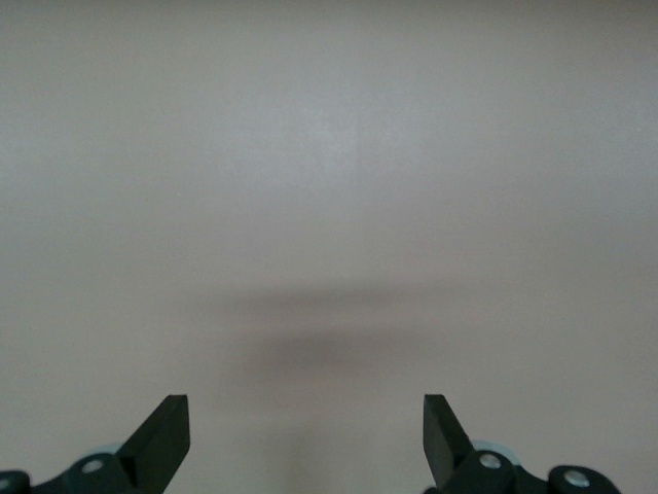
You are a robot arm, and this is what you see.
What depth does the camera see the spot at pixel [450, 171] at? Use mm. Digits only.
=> 587
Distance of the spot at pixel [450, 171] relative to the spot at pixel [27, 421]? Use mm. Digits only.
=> 779
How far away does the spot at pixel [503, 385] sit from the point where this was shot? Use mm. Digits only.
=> 628
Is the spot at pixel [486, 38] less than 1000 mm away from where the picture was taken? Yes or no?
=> Yes
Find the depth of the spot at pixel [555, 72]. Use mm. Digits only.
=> 567
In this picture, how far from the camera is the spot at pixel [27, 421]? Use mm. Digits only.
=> 642
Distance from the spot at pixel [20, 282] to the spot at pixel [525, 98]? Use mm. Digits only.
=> 813
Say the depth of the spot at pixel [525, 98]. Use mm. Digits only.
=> 572
